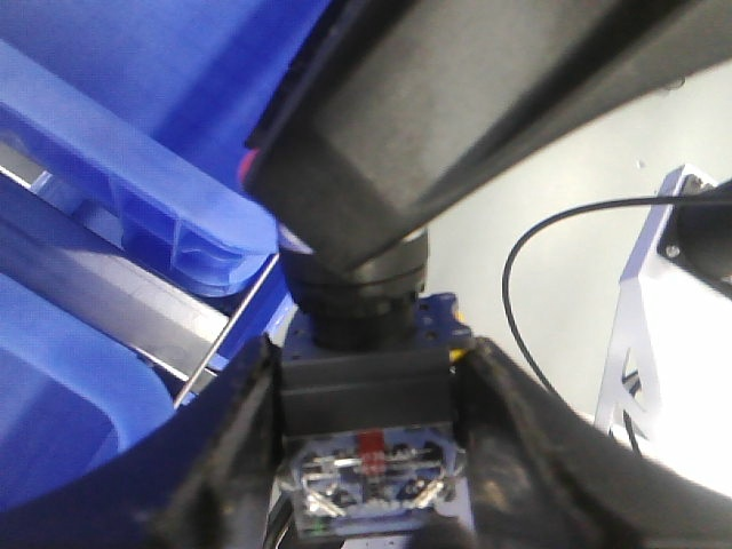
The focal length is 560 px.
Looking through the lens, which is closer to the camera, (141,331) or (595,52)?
(595,52)

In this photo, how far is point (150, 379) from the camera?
0.513ft

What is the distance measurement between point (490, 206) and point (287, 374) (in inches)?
48.33

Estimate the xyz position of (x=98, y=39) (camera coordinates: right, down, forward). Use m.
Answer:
(-0.154, -0.121, 0.326)

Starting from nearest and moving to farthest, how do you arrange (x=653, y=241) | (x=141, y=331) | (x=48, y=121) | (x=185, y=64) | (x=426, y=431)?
1. (x=426, y=431)
2. (x=48, y=121)
3. (x=141, y=331)
4. (x=185, y=64)
5. (x=653, y=241)

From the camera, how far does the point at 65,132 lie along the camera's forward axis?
0.16 m

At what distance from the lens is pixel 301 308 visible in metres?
0.11

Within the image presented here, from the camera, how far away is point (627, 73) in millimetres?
70

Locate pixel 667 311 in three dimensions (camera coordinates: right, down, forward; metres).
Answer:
(0.227, 0.047, 0.428)

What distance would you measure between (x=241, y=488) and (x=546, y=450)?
47 mm

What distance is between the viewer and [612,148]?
1.42 meters

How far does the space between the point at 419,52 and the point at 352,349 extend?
0.195 feet

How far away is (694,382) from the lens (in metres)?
0.45

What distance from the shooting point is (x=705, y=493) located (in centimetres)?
6.3

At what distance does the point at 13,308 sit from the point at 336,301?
0.10 metres

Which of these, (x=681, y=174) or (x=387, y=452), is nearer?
(x=387, y=452)

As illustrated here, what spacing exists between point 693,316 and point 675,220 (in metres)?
0.07

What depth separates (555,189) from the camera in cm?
134.8

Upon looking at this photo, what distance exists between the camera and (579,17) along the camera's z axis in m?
0.07

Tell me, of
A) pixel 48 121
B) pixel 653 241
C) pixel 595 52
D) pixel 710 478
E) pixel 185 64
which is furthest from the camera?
pixel 710 478

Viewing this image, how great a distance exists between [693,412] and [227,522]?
47.5 centimetres

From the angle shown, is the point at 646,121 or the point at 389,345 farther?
the point at 646,121

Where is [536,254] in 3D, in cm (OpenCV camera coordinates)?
(39.2, 1.2, 129.7)
